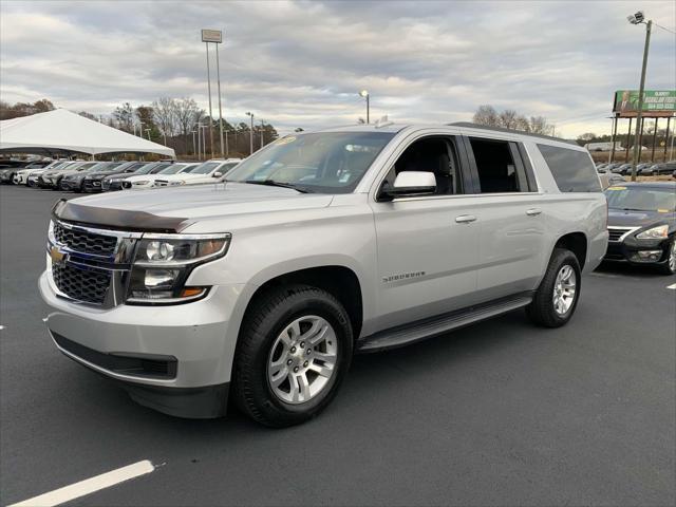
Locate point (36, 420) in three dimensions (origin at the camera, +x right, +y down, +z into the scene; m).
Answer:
(-1.92, 1.06, 3.36)

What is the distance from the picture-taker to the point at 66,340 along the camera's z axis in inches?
122

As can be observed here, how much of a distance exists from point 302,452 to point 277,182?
2.00 metres

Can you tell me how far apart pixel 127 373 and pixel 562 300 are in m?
4.51

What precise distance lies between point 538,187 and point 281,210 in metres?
3.07

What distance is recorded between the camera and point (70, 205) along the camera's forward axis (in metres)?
3.18

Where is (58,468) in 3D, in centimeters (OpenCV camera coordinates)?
(-151, 116, 285)

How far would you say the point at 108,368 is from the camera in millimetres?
2865

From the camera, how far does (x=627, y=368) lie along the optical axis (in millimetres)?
4500

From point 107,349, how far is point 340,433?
4.81ft

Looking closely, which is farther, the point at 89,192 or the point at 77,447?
the point at 89,192

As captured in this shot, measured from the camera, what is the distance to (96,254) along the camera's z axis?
113 inches

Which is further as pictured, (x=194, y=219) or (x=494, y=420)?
(x=494, y=420)

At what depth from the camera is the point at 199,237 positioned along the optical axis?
272cm

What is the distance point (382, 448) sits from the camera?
3.11 meters

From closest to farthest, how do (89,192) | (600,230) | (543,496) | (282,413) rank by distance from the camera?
(543,496)
(282,413)
(600,230)
(89,192)

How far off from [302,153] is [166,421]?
230 cm

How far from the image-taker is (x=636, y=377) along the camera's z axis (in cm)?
430

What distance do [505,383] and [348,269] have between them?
167cm

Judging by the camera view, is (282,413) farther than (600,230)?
No

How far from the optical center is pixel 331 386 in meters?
3.46

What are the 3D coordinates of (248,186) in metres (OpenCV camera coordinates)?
(-0.67, -0.50, 3.97)

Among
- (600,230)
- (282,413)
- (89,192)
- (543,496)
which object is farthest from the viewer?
(89,192)
